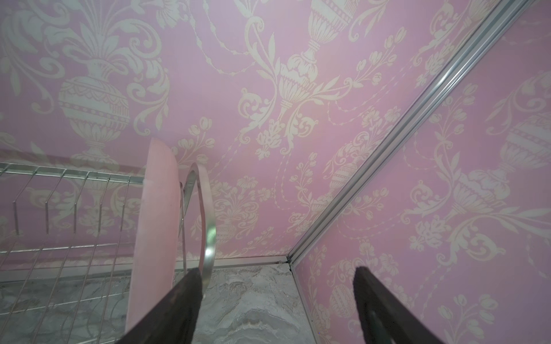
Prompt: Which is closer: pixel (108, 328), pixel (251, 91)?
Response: pixel (251, 91)

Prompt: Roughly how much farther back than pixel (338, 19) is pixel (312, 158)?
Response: around 17.5 centimeters

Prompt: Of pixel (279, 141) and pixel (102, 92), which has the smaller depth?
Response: pixel (102, 92)

